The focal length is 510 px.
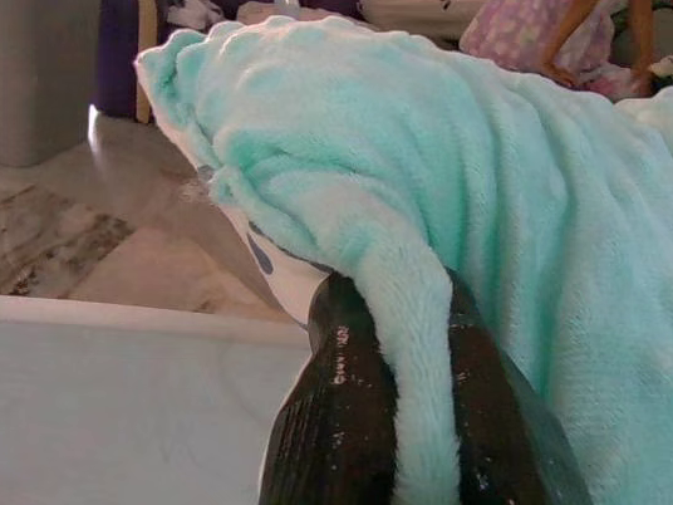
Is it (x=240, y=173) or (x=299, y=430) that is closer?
(x=299, y=430)

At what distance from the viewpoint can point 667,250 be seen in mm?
105

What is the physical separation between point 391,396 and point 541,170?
74 mm

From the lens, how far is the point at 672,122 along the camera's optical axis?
15.6 cm

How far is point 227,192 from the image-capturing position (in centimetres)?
9.9

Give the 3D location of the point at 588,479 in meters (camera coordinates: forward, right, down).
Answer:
(0.075, 0.038, 0.035)

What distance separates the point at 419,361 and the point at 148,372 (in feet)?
0.984

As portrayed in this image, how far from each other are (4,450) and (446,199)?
14.11 inches

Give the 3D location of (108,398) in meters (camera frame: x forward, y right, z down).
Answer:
(0.328, -0.144, 0.093)

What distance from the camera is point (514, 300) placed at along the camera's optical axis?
9.4 centimetres

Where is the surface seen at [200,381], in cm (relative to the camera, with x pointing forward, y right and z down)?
(33.3, -8.8, 8.4)

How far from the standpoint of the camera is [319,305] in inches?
2.99

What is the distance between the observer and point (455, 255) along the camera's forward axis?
102mm

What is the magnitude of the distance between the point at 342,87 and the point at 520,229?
46 mm

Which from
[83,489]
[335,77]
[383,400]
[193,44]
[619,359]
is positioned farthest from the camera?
[83,489]

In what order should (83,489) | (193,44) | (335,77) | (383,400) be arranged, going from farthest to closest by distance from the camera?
(83,489) → (193,44) → (335,77) → (383,400)

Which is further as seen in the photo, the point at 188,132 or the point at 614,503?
the point at 188,132

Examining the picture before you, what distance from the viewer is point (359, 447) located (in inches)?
2.21

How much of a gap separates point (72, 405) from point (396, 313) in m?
0.325

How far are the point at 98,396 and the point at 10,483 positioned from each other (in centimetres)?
9.8

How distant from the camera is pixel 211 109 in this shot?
0.118 metres

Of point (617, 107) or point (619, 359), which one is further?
point (617, 107)

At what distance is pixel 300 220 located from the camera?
87 millimetres
